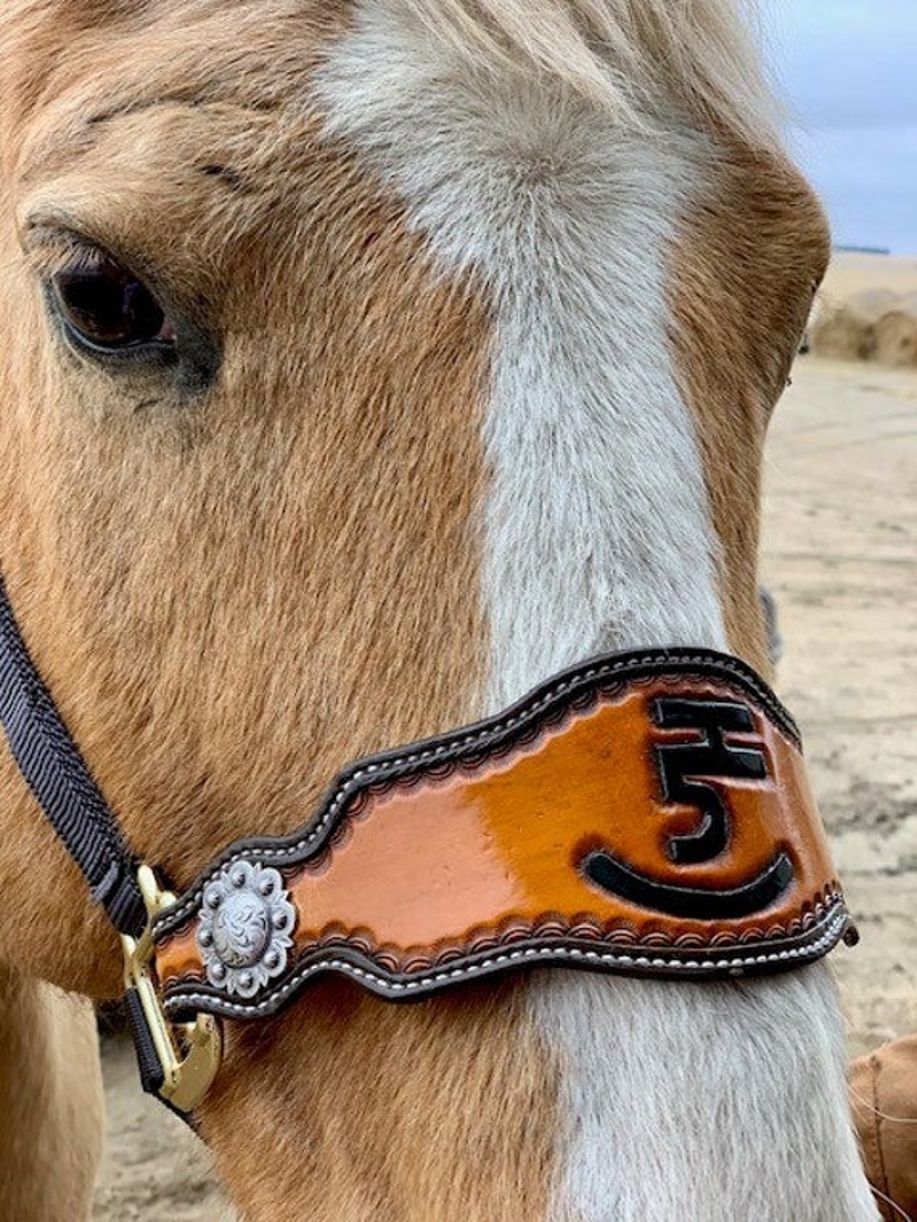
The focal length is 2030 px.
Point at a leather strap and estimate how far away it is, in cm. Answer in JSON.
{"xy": [531, 852], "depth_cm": 52.3}
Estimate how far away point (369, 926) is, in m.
0.536
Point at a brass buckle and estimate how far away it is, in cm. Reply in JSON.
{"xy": [166, 1036], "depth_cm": 59.6}
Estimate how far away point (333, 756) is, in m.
0.552
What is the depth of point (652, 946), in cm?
51.1
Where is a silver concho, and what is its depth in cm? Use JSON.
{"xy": [245, 928], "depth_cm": 55.7}
